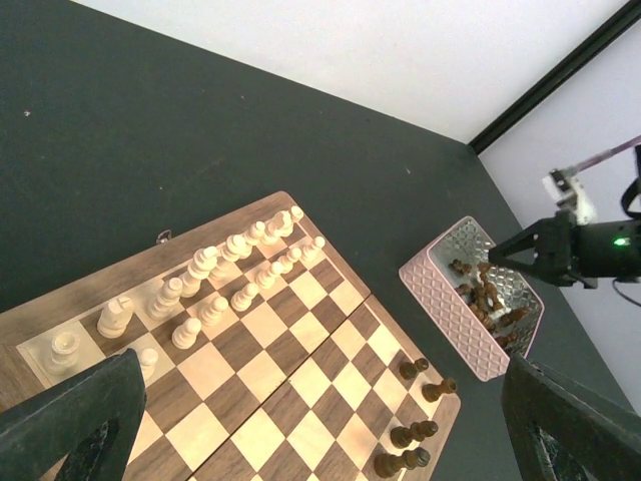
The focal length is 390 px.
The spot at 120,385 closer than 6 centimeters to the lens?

No.

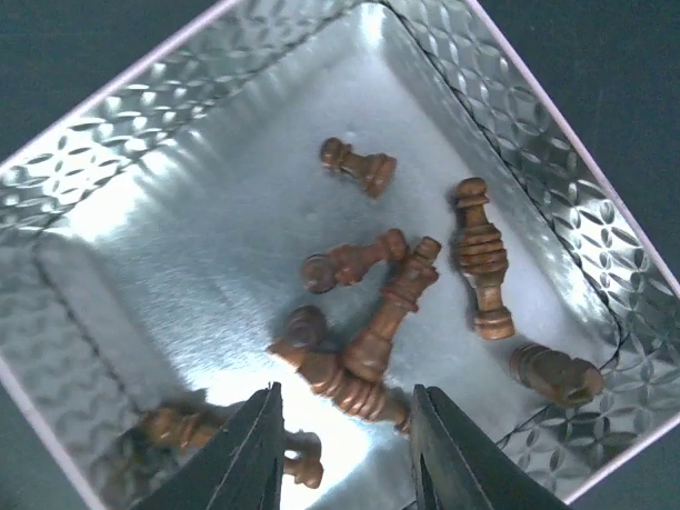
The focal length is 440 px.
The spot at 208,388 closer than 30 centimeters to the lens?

Yes.

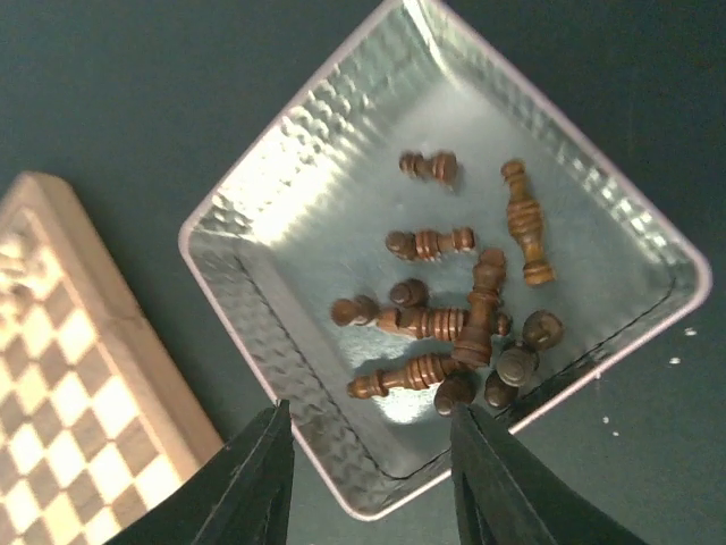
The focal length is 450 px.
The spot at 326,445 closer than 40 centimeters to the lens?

Yes.

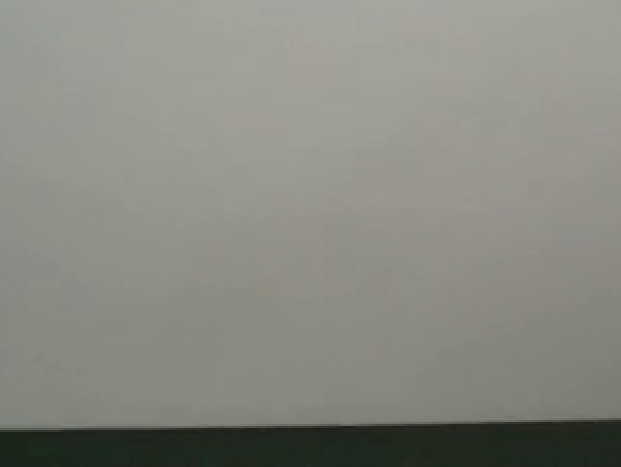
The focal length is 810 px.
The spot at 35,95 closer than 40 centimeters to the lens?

No.

